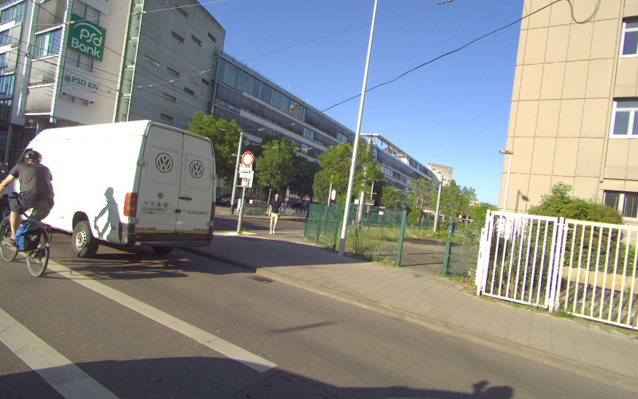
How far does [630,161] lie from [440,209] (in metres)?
25.0

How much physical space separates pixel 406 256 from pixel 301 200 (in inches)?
2452

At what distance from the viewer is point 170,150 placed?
6.24m

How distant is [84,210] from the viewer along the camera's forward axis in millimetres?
6634

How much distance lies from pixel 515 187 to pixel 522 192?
0.52 meters

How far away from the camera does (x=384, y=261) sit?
1124 cm

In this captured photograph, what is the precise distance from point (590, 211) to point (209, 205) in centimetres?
1106

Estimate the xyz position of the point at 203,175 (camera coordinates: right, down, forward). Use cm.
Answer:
(-225, -45, 681)

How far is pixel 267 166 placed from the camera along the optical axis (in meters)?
39.1

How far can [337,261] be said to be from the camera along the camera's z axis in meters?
10.3

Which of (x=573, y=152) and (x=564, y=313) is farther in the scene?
(x=573, y=152)

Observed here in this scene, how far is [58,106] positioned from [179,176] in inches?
1646

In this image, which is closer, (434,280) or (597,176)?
(434,280)

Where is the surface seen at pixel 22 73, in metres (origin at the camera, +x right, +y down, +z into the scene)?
(-38.99, -15.91, 46.68)

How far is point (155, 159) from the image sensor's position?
599 centimetres

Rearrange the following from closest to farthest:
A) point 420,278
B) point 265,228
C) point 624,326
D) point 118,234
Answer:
point 118,234
point 624,326
point 420,278
point 265,228

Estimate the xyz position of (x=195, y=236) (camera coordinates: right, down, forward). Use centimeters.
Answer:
(-236, 67, 667)

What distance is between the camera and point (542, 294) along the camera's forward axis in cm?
867

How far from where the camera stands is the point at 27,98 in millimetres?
42923

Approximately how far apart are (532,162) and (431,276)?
55.2ft

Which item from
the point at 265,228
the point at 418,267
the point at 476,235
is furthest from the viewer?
the point at 265,228

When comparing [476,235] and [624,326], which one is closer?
[624,326]

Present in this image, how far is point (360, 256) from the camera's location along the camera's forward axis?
38.1 feet
